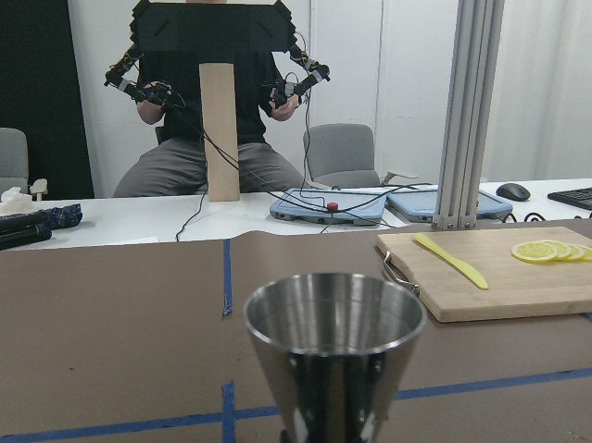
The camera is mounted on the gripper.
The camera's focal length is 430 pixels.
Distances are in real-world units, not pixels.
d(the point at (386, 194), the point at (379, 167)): 1.57 metres.
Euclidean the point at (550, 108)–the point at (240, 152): 1.91 metres.
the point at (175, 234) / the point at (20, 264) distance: 0.43 metres.
